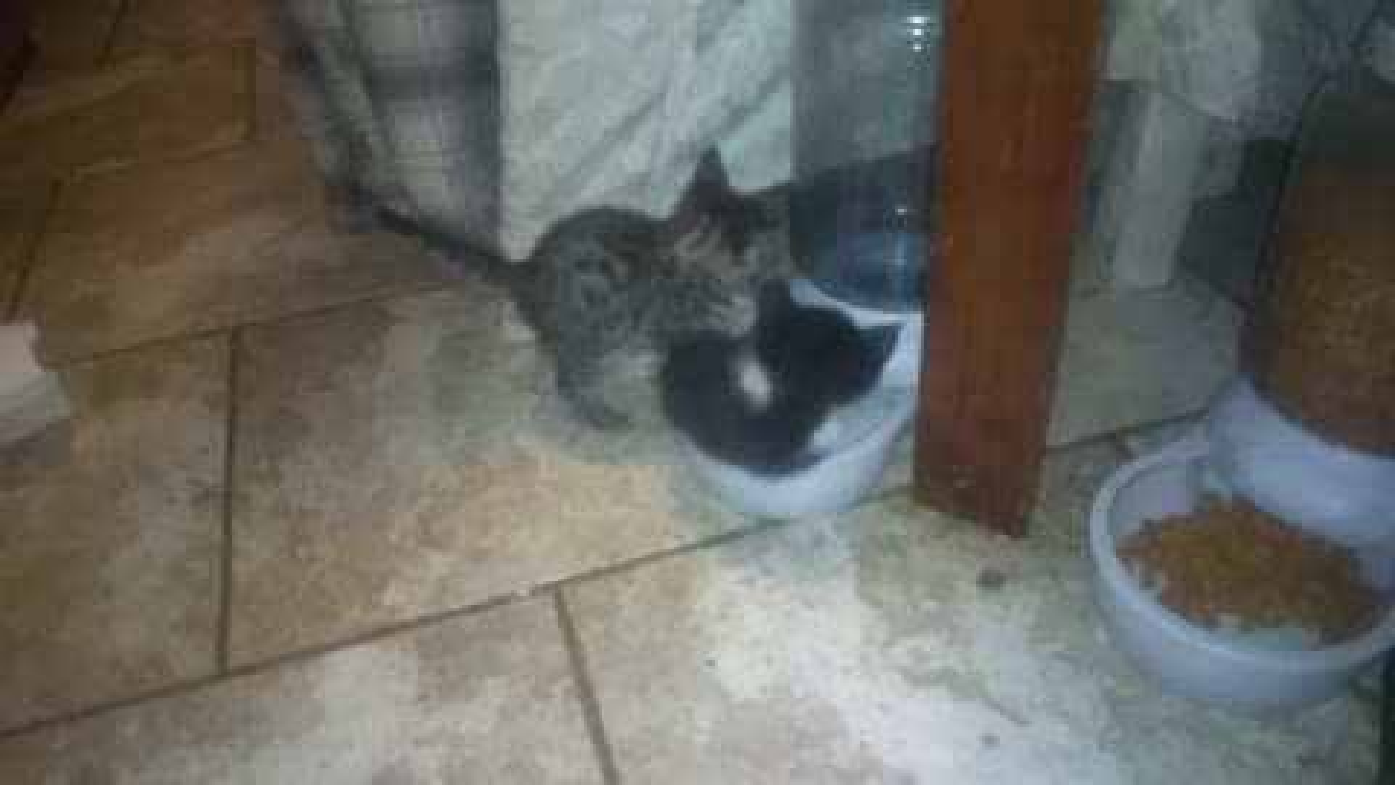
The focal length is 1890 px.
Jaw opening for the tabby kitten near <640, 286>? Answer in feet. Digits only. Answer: 0.3
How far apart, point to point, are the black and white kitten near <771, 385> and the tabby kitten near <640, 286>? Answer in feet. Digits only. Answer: 0.5
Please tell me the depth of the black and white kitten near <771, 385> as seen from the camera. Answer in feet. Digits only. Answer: 4.0
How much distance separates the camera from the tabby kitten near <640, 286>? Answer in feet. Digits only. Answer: 4.3
